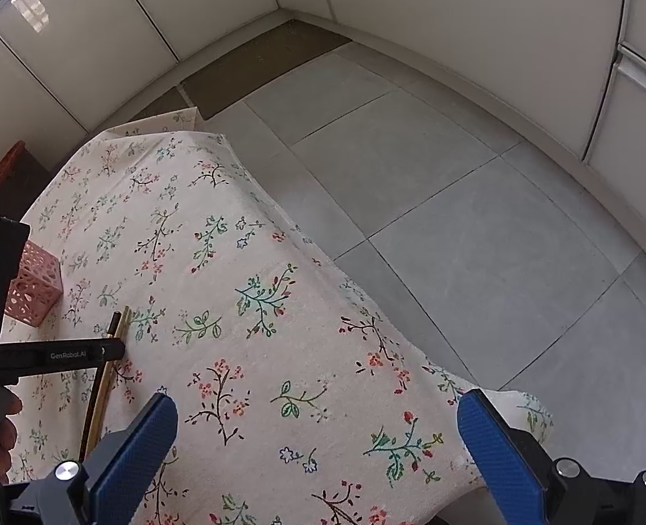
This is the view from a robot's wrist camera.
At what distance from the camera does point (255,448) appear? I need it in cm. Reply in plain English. Point (255,448) sits 18.9 centimeters from the camera.
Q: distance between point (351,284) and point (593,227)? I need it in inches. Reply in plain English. A straight line from point (351,284) to point (593,227) would be 18.4 inches long.
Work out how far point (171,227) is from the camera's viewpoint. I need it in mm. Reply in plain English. From the viewpoint of this photo, point (171,227) is 304 millimeters away.
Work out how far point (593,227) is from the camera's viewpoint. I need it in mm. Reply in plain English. In camera coordinates, point (593,227) has a depth of 449 millimeters.
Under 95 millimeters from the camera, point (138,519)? no
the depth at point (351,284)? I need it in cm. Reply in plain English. The z-distance from the camera to point (351,284) is 27.2 centimeters.
